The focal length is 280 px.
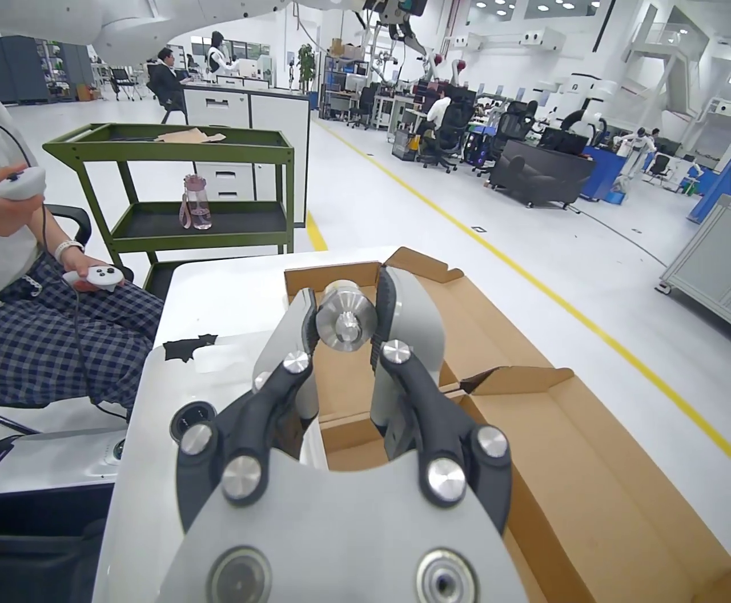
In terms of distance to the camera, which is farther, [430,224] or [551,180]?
[551,180]

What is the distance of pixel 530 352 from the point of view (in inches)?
20.97

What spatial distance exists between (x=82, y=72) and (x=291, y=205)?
625.4 centimetres

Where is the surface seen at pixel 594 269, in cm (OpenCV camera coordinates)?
(206.8, -19.7, 222.7)

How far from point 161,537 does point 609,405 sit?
1639 mm

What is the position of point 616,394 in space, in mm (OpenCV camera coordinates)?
(1254, 491, 1205)

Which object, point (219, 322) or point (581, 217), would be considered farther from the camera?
point (581, 217)

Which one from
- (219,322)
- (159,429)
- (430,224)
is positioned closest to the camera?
(159,429)

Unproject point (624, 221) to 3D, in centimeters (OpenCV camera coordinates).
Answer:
(374.4, -97.3, 348.8)

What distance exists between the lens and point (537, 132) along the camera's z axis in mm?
3438

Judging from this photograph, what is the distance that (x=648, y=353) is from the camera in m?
1.473

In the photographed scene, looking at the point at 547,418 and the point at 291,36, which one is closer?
the point at 547,418

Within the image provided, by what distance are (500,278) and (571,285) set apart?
610 millimetres

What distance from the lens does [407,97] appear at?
171.36 inches

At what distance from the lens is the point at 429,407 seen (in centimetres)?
7.4

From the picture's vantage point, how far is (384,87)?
16.334 feet

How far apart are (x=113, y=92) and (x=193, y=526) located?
7358 millimetres

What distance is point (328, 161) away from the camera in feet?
12.010

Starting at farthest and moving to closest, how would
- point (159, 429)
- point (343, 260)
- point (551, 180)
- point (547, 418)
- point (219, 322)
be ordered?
point (551, 180) → point (343, 260) → point (219, 322) → point (547, 418) → point (159, 429)

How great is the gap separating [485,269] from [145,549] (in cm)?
210.3

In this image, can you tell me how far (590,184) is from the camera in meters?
3.699

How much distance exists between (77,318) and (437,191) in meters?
3.388

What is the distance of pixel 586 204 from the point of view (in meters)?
3.819
